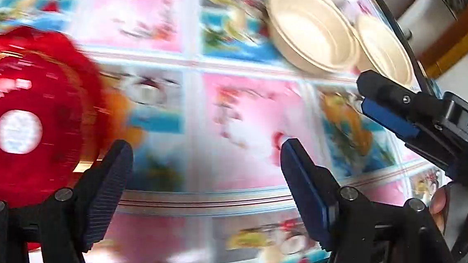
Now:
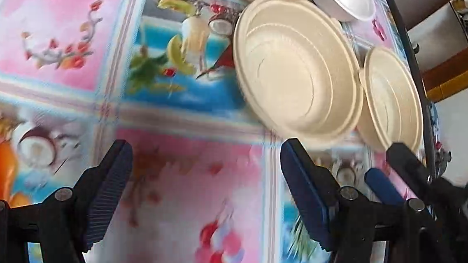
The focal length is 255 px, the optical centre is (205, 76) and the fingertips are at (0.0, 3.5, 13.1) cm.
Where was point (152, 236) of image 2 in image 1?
[239, 144]
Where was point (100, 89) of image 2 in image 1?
[186, 51]
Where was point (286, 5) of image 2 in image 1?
out of view
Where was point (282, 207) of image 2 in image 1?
[322, 122]
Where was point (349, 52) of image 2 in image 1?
[343, 20]
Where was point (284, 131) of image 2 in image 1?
[313, 66]
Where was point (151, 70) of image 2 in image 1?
[217, 39]
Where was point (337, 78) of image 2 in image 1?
[338, 38]
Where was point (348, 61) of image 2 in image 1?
[343, 25]
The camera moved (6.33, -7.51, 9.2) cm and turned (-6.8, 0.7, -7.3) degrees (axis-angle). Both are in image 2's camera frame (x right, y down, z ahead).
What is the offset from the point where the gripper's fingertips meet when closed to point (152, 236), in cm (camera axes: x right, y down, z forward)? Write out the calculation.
In image 1: (239, 144)
Lens distortion: too large to triangulate
Depth by eye: about 15.6 cm
Right of the camera: about -3.9 cm
Down from the camera: about 11.7 cm
From the fingertips = (right, down, depth) - fingertips = (-3.9, 11.7, 15.6) - (0.0, 3.5, 13.1) = (-3.9, 8.2, 2.5) cm
Between the fingers? no
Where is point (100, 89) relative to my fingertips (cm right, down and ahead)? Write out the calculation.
In image 1: (186, 51)
Lens distortion: too large to triangulate
Depth by eye: about 18.9 cm
Right of the camera: about -8.4 cm
Down from the camera: about 1.0 cm
From the fingertips = (right, down, depth) - fingertips = (-8.4, 1.0, 18.9) - (0.0, 3.5, 13.1) = (-8.4, -2.5, 5.8) cm
Between the fingers? no
